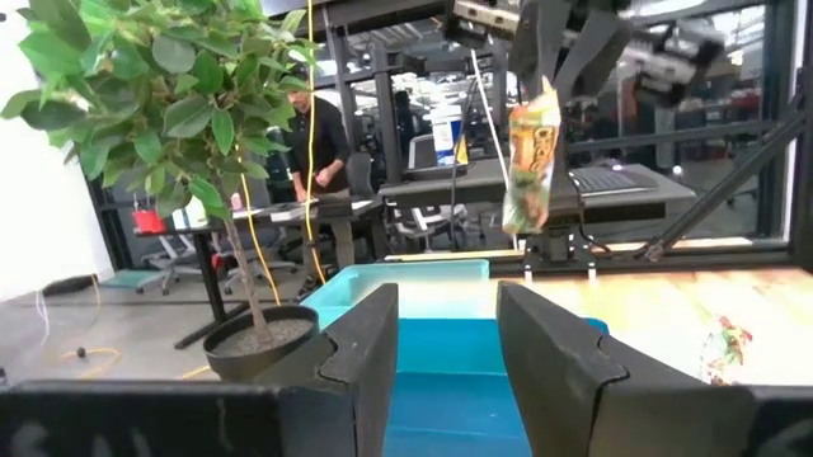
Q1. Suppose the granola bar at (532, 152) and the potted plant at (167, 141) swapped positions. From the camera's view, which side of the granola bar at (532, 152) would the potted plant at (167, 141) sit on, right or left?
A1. right

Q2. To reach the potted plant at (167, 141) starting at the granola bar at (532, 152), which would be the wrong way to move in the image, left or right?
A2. right

